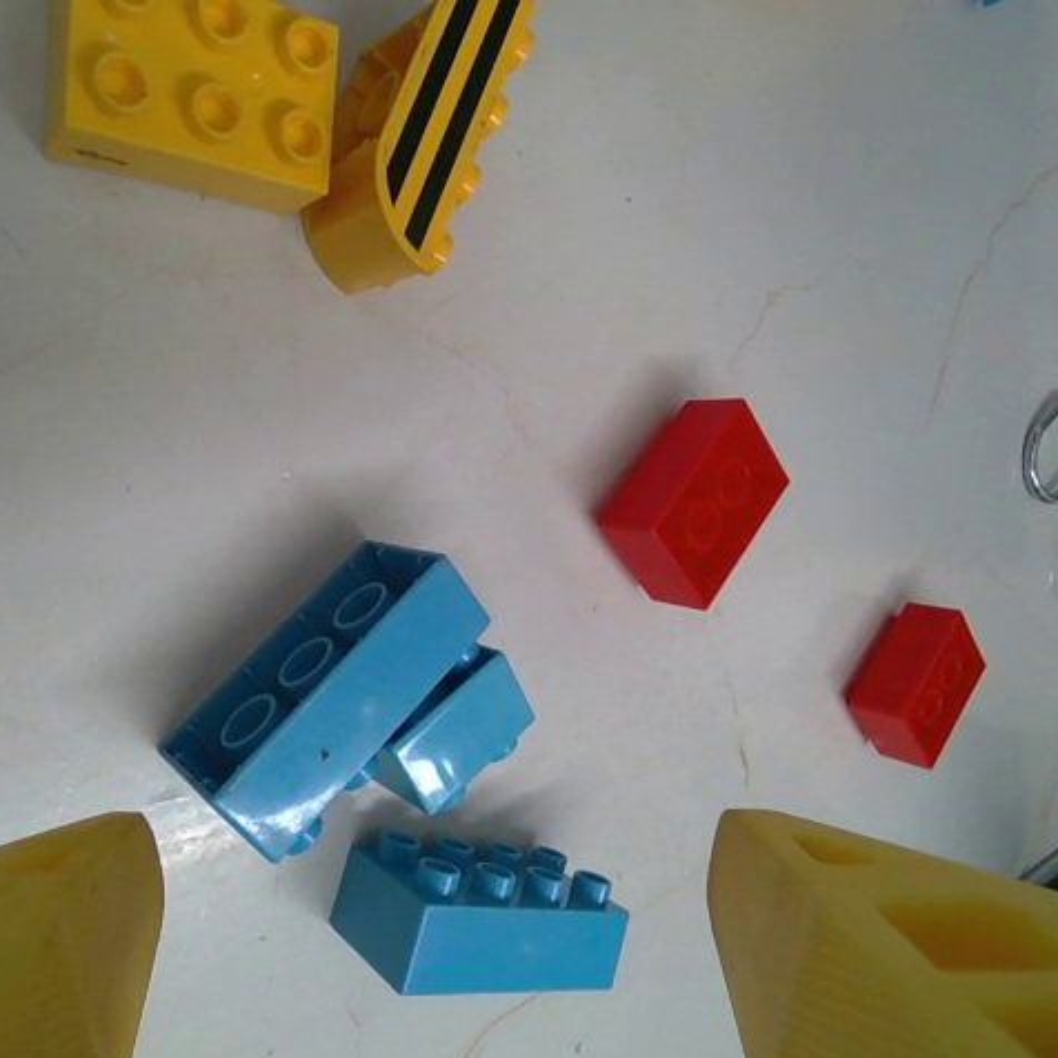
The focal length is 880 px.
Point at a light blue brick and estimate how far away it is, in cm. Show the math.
Pixel: (470, 723)
Edges: (398, 794), (515, 678)
Size in pixels = sqrt((515 - 398)^2 + (794 - 678)^2) = 165 px
Actual size: about 3.4 cm
Distance = focal length * actual size / size in pixels = 880 * 3.4 / 165 = 18.1 cm
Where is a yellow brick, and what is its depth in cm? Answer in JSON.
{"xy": [187, 94], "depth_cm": 14.9}
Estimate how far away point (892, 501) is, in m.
0.314
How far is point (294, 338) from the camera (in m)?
0.184
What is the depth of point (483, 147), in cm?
20.6
